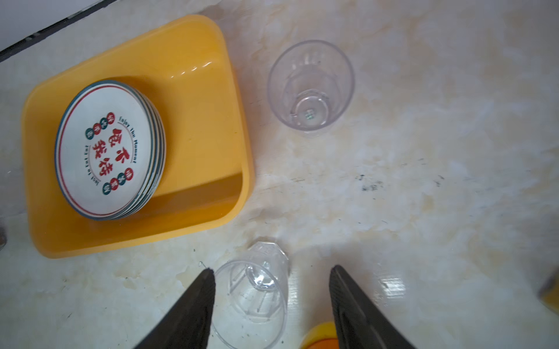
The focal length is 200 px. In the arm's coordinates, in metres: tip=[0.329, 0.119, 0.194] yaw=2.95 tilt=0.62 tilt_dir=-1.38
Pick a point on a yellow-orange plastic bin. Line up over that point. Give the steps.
Yellow-orange plastic bin: at (175, 63)
Where the gripper would land: (304, 218)
Error right in the picture ≈ -0.189 m
Error up in the picture ≈ 0.220 m
Picture right, in the arm's axes = (cos(yaw), sin(yaw)) = (cos(2.95), sin(2.95)) = (-0.982, 0.190)
Picture up, in the arm's axes = (-sin(yaw), cos(yaw)) = (-0.190, -0.982)
Move = error right × picture right + error up × picture up = -0.189 × (-0.982, 0.190) + 0.220 × (-0.190, -0.982) = (0.144, -0.252) m
Target = tip + move = (0.329, 0.119) + (0.144, -0.252) = (0.473, -0.133) m
Distance to move = √(0.144² + (-0.252)²) = 0.290 m
Lined up before the move (within 0.02 m)? 0.290 ≥ 0.02, so no
